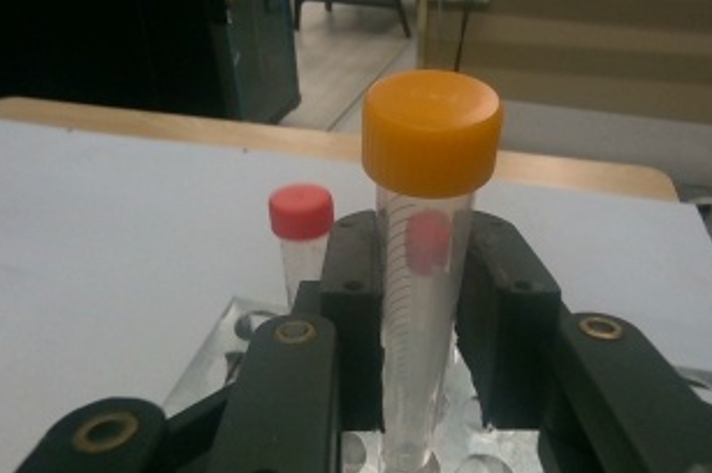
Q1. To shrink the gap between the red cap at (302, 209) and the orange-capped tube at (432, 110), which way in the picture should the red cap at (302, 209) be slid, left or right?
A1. Right

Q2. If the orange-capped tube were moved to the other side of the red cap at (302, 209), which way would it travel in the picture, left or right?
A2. Left

